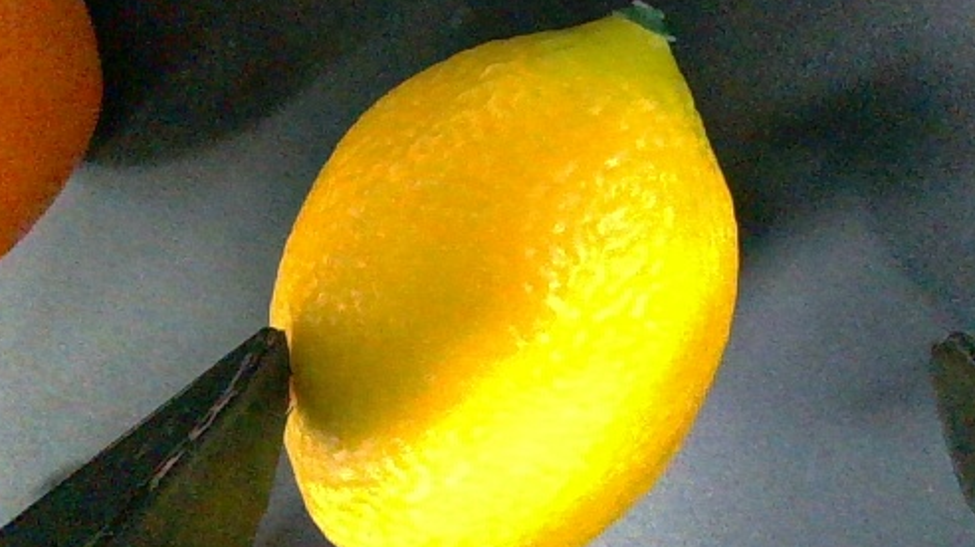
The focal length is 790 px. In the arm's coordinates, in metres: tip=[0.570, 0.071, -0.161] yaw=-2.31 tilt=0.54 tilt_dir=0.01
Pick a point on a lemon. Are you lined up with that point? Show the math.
Lemon: pixel (512, 294)
Where the gripper would land: (603, 363)
Gap right in the picture ≈ -0.006 m
Gap up in the picture ≈ 0.012 m
Picture right, in the arm's axes = (cos(yaw), sin(yaw)) = (cos(-2.31), sin(-2.31)) = (-0.674, -0.739)
Picture up, in the arm's axes = (-sin(yaw), cos(yaw)) = (0.739, -0.674)
Move = gap right * picture right + gap up * picture up = -0.006 * (-0.674, -0.739) + 0.012 * (0.739, -0.674) = (0.013, -0.004) m
Target = tip + move = (0.570, 0.071) + (0.013, -0.004) = (0.583, 0.067) m
Distance to move = sqrt(0.013^2 + (-0.004)^2) = 0.014 m
Lined up (within 0.02 m)? 0.014 < 0.02, so yes
